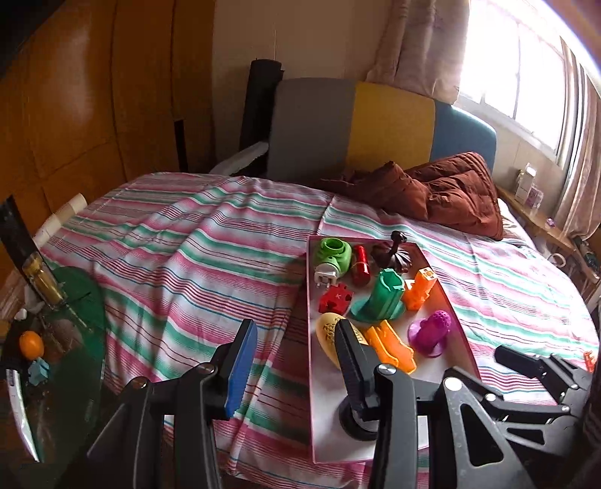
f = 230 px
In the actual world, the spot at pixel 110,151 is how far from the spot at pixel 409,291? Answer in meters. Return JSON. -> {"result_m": 1.045}
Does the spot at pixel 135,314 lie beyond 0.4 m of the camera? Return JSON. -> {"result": false}
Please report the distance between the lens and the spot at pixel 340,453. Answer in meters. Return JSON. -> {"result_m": 0.149}
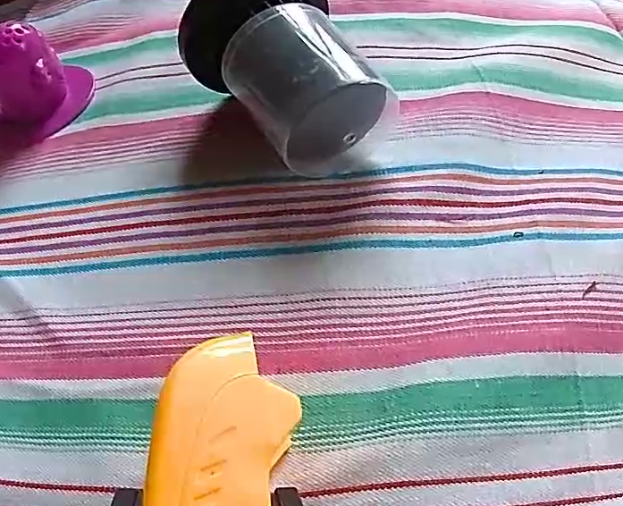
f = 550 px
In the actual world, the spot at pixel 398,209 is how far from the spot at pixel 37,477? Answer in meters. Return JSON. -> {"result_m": 0.130}
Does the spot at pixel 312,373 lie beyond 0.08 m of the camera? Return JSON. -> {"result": true}
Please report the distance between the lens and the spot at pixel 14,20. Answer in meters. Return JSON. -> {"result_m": 0.279}
